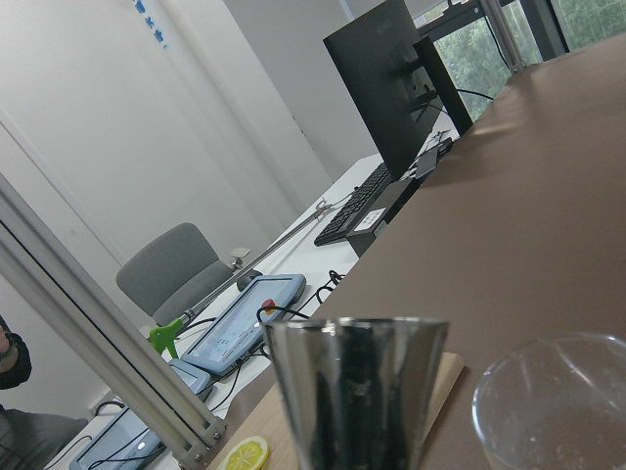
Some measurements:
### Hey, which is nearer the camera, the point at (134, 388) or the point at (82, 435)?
The point at (134, 388).

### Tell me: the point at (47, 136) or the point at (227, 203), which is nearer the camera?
The point at (47, 136).

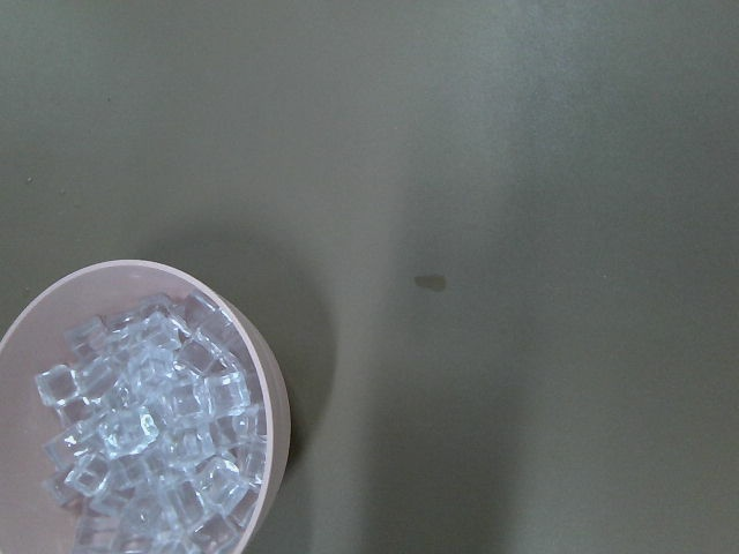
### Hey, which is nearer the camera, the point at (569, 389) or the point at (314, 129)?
The point at (569, 389).

